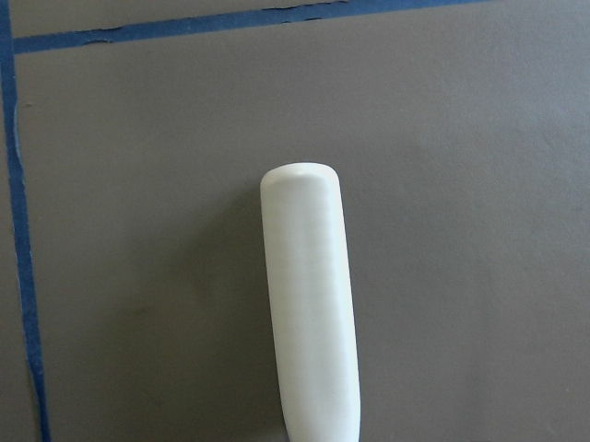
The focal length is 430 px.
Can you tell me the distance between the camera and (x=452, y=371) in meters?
0.263

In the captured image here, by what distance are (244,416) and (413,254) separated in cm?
14.5

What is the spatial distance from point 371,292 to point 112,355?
0.165 meters

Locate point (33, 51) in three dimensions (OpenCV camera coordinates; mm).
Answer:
(-163, -105, 264)

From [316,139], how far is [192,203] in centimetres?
8.6

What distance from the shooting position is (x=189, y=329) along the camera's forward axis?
26.4 cm

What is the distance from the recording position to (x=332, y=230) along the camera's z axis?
8.11 inches

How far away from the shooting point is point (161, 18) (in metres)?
0.264

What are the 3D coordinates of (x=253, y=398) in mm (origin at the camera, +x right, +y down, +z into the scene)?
(-27, 111, 264)

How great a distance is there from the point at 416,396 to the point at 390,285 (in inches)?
2.76

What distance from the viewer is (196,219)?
0.264 metres

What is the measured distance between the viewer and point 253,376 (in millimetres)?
264

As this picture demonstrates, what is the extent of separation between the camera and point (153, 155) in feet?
0.865

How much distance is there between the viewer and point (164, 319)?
26.4 cm

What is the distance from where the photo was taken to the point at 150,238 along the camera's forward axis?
26.4 centimetres

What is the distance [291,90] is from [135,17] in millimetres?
107

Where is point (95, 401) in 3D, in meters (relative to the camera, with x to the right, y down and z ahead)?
(-0.124, 0.113, 0.263)

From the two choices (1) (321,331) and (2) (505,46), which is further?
(2) (505,46)

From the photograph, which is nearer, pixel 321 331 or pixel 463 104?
pixel 321 331

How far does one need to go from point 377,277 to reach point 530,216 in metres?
0.102
